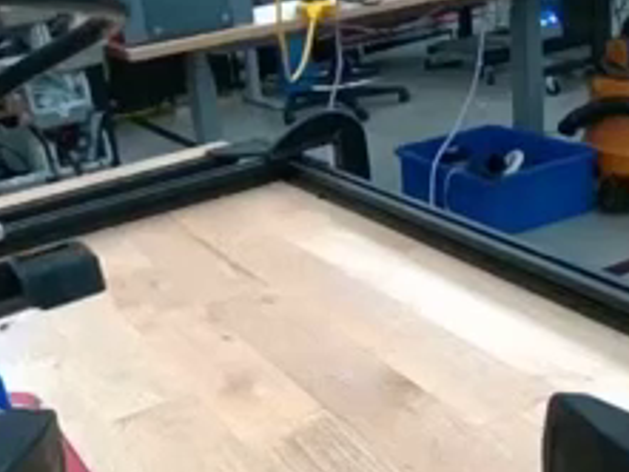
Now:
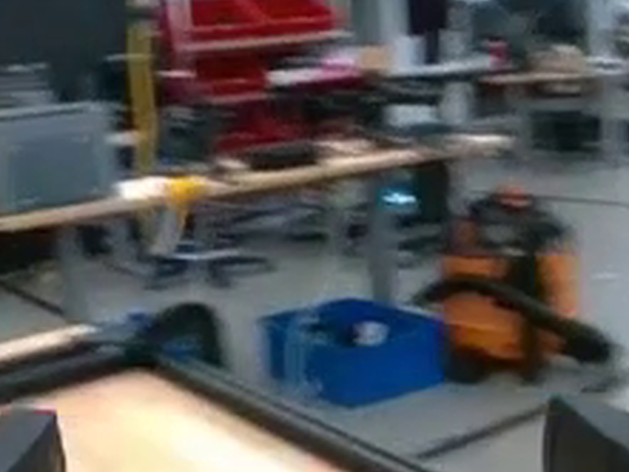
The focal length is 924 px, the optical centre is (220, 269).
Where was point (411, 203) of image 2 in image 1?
[558, 24]
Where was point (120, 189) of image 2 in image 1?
[253, 14]
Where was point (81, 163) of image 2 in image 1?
out of view
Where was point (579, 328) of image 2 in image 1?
out of view
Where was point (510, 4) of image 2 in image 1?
out of view
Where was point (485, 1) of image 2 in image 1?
out of view
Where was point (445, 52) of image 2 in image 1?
out of view
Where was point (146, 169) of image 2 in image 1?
out of view
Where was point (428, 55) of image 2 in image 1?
out of view
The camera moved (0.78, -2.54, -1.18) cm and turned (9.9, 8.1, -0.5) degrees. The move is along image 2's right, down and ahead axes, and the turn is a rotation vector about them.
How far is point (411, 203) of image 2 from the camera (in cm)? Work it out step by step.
Match in image 1: (558, 24)
Lens distortion: small
Corrected for the turn = (558, 24) rotated by (-9.9, -8.1, 0.5) degrees = (410, 198)
Disparity in y = 198 − 203 = -5 px, too small to triangulate
Depth ≈ 362.5 cm
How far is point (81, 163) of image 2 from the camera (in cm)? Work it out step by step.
Match in image 1: out of view, so can't triangulate
Depth ≈ 231.9 cm
